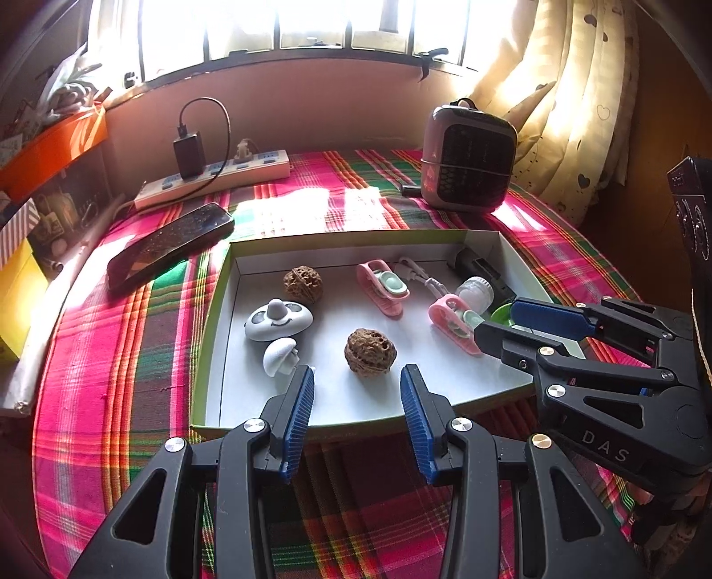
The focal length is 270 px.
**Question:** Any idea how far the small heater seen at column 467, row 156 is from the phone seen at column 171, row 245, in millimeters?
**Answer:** Approximately 335 millimeters.

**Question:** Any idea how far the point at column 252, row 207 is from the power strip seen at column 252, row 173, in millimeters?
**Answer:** Approximately 85 millimeters.

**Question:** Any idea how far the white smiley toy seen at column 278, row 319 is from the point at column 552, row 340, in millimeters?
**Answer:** Approximately 152 millimeters.

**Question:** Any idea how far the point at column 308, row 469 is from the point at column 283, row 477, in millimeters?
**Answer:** Approximately 75 millimeters.

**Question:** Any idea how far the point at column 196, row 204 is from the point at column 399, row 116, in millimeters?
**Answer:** Approximately 446 millimeters.

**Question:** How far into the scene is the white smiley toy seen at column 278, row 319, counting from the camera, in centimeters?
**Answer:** Approximately 16.4 centimeters.

